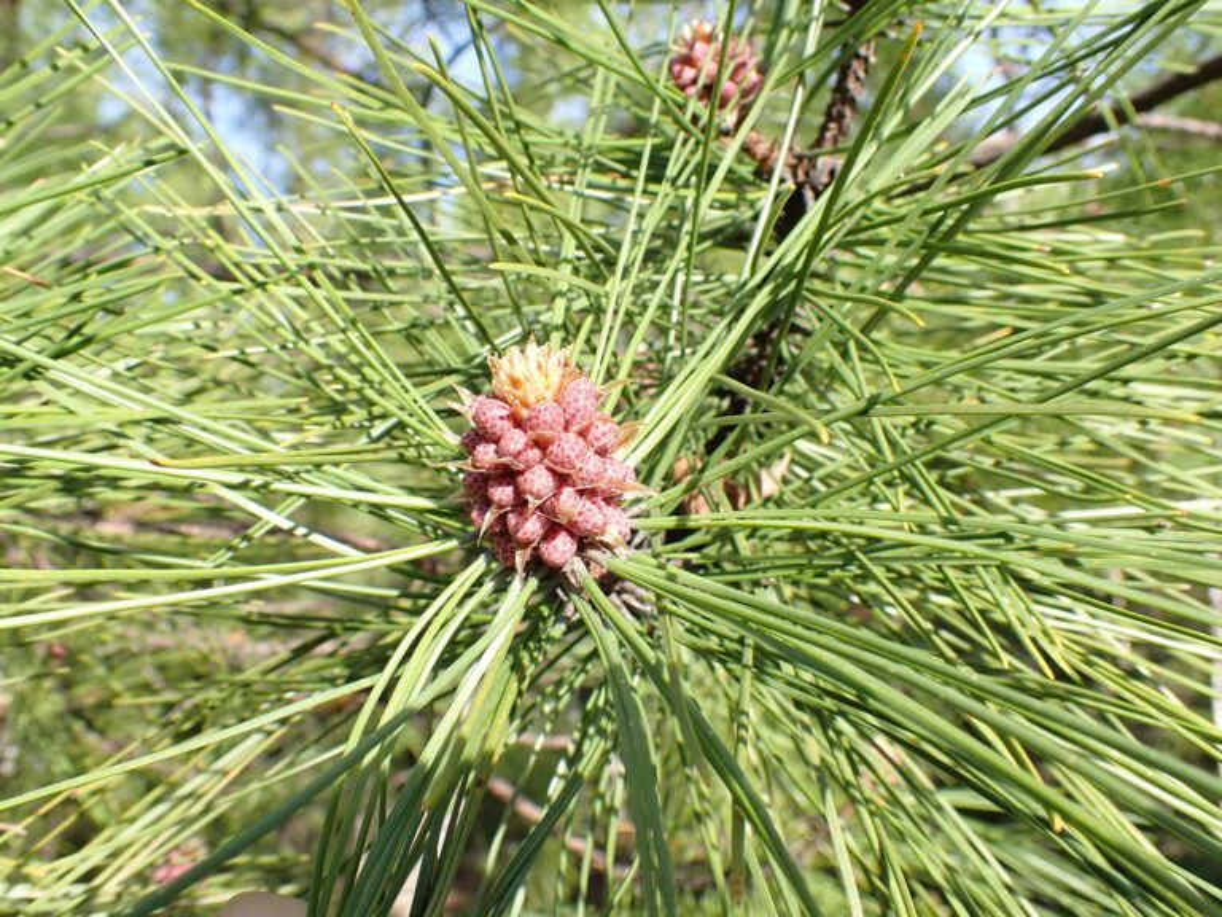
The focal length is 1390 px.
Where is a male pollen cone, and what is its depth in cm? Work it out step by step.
Pixel: (544, 464)
Edge pixels: (521, 347), (567, 569)
Span in the image = √((567 − 521)² + (569 − 347)²) = 227 px
Real span ≈ 3.7 cm
Distance from the camera = focal length × real span ÷ span in the image = 1390 × 3.7 ÷ 227 = 22.7 cm
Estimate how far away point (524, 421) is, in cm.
22.6
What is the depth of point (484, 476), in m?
0.232
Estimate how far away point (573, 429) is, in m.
0.227
